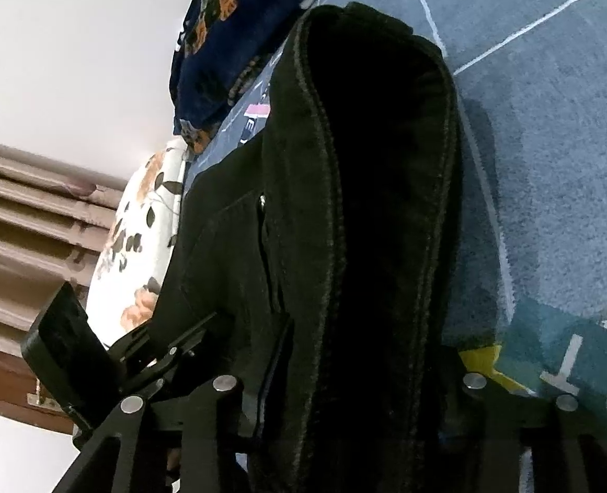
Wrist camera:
**Question:** For this image, determine the depth of the point at (322, 121). [mm]
**Answer:** roughly 82 mm

**Question:** How distant is the point at (533, 78) from the point at (322, 121)? [mm]
**Answer:** roughly 85 mm

**Question:** please estimate depth for the point at (598, 65)
[mm]
**Answer:** roughly 61 mm

**Question:** How distant is the point at (598, 65) from the point at (498, 304)? [mm]
**Answer:** roughly 94 mm

**Question:** Find the distance between the point at (533, 78) and the camera. [mm]
**Answer:** roughly 86 mm

**Question:** Is the point at (292, 44) located more distant from the camera compared to the point at (176, 77)? True or false?
**Answer:** false

